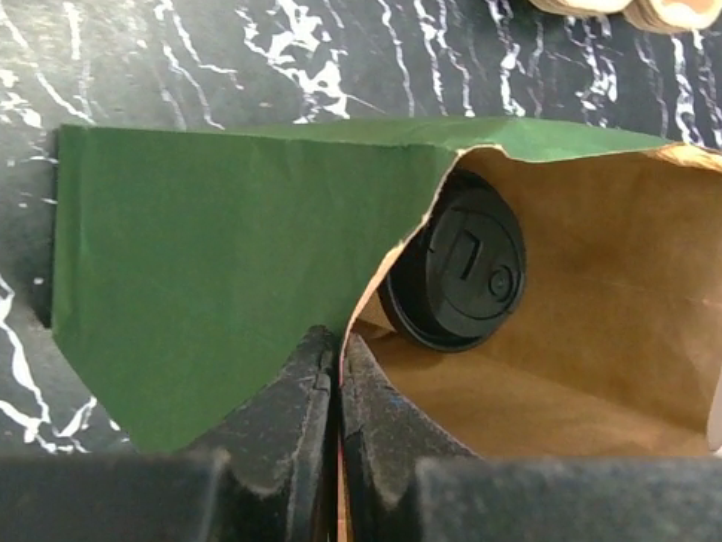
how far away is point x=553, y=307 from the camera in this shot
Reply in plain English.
Point x=553, y=307 sits about 302 mm away.
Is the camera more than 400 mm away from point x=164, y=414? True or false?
False.
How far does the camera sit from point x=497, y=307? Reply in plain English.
Maybe 277 mm.
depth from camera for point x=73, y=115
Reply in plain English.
It's roughly 323 mm from the lens.
